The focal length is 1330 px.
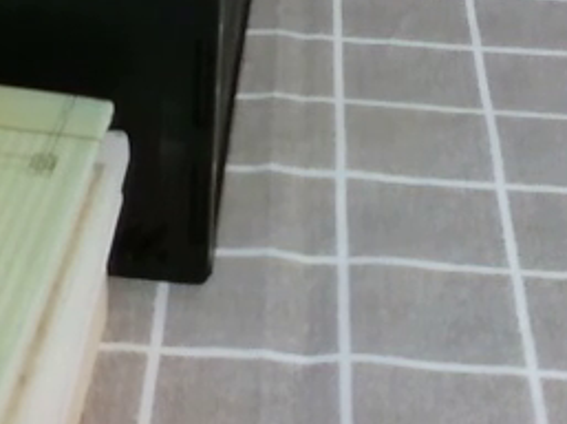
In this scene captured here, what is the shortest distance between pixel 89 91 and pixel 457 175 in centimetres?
13.5

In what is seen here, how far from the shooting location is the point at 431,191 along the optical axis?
0.40 metres

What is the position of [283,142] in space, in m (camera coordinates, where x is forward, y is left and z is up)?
(0.417, 0.000, 0.022)

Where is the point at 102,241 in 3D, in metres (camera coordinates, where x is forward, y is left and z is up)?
(0.304, 0.041, -0.007)

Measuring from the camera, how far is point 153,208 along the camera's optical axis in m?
0.34

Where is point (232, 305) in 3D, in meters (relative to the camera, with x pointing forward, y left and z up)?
(0.356, 0.014, -0.025)

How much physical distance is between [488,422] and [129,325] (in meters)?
0.10

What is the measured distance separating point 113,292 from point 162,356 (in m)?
0.03

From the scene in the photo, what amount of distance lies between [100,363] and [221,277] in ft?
0.15

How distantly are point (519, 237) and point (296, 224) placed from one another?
0.07m

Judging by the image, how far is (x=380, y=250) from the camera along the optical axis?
1.242ft

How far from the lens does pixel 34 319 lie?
25.1cm

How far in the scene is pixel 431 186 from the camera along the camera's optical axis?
405 mm

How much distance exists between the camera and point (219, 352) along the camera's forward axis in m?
0.34

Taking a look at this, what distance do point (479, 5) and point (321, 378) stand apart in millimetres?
204

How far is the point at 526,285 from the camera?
0.37m

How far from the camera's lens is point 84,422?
320mm

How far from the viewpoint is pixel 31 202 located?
277mm
